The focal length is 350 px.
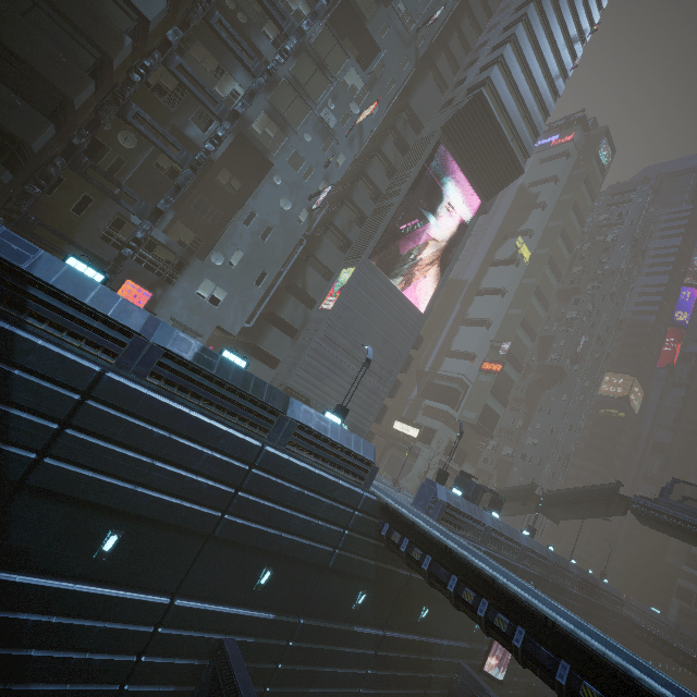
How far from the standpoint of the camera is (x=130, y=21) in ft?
58.6

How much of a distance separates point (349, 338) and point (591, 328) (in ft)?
182

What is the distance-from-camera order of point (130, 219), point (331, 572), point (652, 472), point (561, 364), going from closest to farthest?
point (331, 572), point (130, 219), point (561, 364), point (652, 472)

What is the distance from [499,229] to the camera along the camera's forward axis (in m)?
63.0

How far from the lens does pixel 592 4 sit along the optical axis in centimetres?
3956

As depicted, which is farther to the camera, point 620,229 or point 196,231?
point 620,229

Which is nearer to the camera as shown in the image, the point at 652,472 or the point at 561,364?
the point at 561,364

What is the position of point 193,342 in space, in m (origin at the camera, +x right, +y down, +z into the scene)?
(-5.65, -0.22, 12.70)

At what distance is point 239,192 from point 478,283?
43.6 m

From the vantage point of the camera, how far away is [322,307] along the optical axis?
1790 inches

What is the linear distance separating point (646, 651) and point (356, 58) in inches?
3215

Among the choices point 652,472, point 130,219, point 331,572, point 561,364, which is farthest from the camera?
point 652,472

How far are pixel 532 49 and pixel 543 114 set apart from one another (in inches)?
233

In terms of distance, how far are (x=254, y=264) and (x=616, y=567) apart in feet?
310

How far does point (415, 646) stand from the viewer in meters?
20.0

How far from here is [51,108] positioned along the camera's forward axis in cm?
1648

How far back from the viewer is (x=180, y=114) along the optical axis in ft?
71.6

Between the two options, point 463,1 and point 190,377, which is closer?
point 190,377

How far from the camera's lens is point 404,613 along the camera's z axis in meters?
19.6

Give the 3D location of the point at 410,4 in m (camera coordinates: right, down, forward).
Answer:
(5.45, -30.41, 30.84)

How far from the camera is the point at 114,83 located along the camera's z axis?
1941 cm

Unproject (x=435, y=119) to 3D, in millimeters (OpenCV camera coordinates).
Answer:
(8532, -22592, 34344)

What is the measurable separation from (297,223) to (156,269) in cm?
1058
